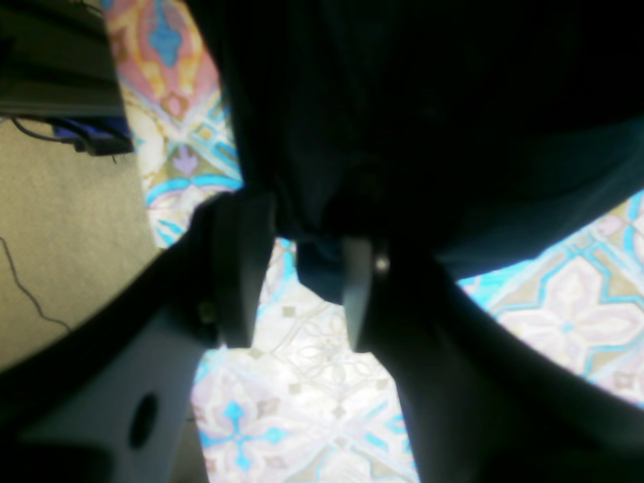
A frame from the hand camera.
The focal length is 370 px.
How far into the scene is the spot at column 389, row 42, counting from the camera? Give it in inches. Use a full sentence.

The distance from the camera to the spot at column 389, row 42 is 5.6in.

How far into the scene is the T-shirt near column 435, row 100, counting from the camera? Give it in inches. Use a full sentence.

The distance from the camera to the T-shirt near column 435, row 100 is 5.9in.

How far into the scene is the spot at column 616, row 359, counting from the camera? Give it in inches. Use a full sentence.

The distance from the camera to the spot at column 616, row 359 is 9.0in.

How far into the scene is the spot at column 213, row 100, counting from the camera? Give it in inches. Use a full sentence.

The distance from the camera to the spot at column 213, row 100 is 6.3in.

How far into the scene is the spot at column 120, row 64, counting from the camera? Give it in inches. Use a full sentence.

The distance from the camera to the spot at column 120, row 64 is 6.0in.

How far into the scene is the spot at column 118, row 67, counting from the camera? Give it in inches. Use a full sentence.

The distance from the camera to the spot at column 118, row 67 is 6.0in.

